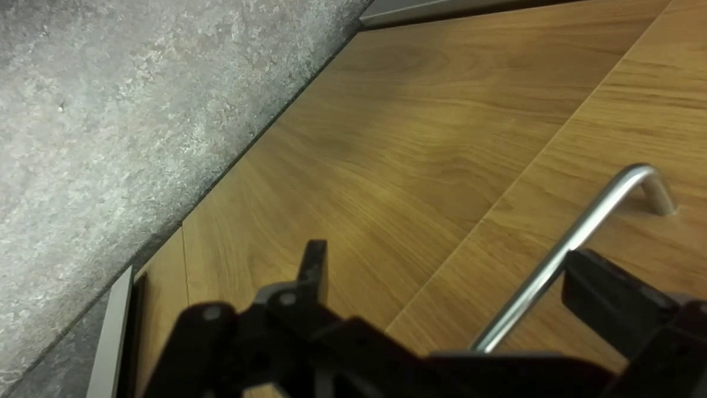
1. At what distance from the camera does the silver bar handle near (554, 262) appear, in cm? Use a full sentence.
The silver bar handle near (554, 262) appears at a camera distance of 17 cm.
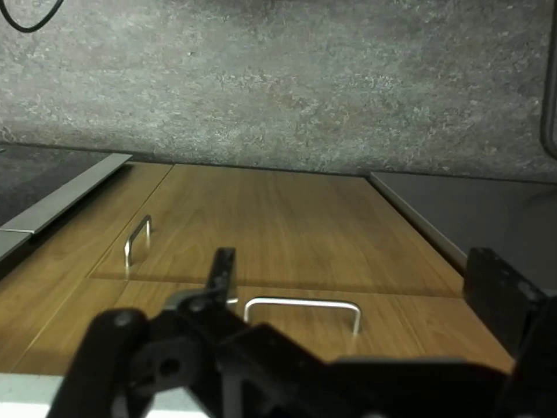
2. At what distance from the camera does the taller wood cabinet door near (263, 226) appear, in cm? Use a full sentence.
The taller wood cabinet door near (263, 226) appears at a camera distance of 65 cm.
